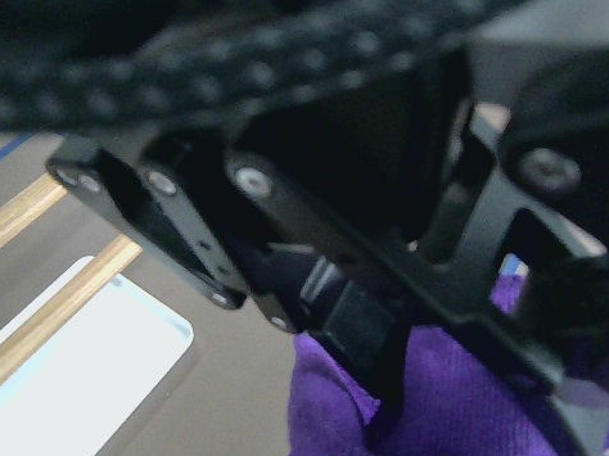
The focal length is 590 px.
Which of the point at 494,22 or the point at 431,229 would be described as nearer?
the point at 494,22

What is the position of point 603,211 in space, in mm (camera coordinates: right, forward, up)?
(35, 69, 2)

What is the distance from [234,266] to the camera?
0.12m

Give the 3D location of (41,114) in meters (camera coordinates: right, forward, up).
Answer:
(-0.029, 0.066, 0.012)

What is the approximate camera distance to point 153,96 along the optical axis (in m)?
0.07

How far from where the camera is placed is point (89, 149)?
12.0 cm

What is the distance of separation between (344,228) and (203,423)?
32.1 centimetres

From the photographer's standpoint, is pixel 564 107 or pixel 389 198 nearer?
pixel 564 107

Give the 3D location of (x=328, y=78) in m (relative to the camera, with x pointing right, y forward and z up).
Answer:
(0.003, 0.066, 0.017)

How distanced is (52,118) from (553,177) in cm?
5.7

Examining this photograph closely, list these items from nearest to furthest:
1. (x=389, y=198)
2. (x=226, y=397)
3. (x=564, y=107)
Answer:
(x=564, y=107)
(x=389, y=198)
(x=226, y=397)

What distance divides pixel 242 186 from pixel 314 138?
0.58 inches

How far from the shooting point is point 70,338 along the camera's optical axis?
16.15 inches

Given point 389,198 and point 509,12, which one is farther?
point 389,198

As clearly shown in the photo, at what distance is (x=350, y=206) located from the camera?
9.2cm

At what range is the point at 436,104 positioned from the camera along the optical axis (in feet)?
0.25

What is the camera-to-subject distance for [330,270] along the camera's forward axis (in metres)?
0.14

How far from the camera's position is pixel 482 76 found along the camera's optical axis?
0.07 m

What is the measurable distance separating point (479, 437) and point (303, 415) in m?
0.04

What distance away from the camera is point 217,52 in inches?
2.56

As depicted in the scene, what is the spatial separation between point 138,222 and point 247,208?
3.2cm

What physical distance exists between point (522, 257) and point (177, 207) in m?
0.07

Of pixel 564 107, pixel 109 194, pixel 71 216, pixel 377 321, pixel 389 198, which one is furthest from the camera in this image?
pixel 71 216
